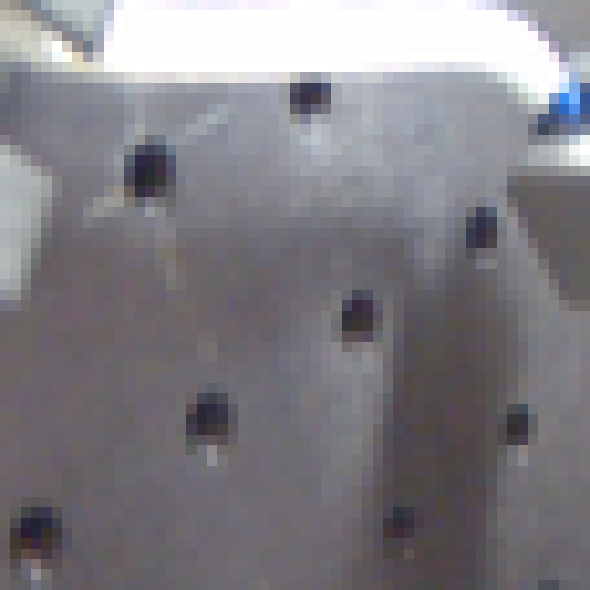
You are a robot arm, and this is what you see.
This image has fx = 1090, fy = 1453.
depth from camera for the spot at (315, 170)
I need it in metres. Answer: From the viewpoint of this photo, the spot at (315, 170) is 0.142 m away.
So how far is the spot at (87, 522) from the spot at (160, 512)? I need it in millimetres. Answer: Measured point to point, the spot at (87, 522) and the spot at (160, 512) are 10 mm apart.
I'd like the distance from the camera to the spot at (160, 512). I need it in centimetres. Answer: The estimated depth of the spot at (160, 512) from the camera is 13.2 cm.
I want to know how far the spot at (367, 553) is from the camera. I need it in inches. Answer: The spot at (367, 553) lies at roughly 5.9 in from the camera.
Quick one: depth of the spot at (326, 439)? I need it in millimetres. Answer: The camera is separated from the spot at (326, 439) by 146 mm.
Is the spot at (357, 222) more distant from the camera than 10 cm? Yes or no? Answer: yes
